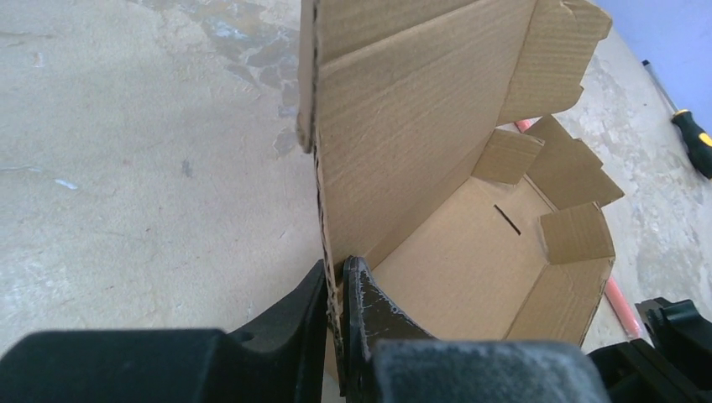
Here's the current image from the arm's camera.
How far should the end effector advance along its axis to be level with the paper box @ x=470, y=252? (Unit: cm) 5.9
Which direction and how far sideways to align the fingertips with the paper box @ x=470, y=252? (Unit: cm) right by 8.3
